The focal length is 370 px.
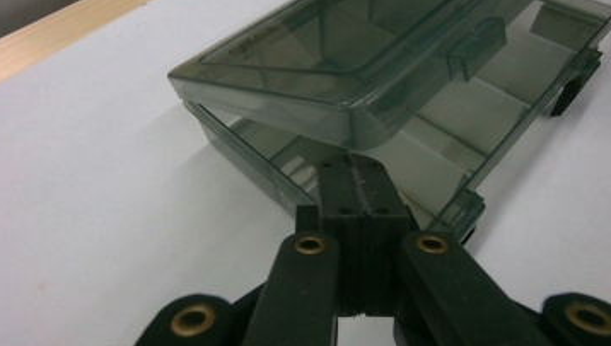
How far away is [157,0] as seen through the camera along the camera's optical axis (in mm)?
306

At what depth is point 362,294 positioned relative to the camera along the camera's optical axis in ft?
0.26

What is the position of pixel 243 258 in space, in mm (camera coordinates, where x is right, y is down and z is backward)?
(-29, 39, -174)

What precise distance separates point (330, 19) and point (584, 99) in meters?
0.16

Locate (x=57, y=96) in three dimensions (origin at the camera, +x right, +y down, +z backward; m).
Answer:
(-0.164, -0.051, -0.248)

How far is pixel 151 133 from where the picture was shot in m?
0.22

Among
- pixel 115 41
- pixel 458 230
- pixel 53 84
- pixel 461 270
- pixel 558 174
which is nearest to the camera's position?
pixel 461 270

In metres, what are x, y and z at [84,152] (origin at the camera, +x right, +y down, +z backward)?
(-0.128, -0.012, -0.218)

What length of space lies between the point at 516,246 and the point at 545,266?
1.4cm

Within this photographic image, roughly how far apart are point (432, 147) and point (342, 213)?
0.464ft

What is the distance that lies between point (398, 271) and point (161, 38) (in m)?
0.27

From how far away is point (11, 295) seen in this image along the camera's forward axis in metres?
0.17

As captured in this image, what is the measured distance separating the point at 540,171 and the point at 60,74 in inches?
12.18

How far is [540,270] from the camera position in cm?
15.9

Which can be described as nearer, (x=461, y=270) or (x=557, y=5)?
(x=461, y=270)

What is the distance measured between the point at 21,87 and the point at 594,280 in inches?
13.72

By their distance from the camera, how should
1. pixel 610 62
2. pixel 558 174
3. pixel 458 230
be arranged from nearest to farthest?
pixel 458 230 < pixel 558 174 < pixel 610 62

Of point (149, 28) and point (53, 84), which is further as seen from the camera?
point (149, 28)

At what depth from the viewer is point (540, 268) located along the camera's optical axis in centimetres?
16.0

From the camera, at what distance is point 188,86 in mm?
176

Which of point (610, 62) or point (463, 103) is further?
point (610, 62)

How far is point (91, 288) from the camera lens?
171mm

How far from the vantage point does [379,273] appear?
3.01 inches
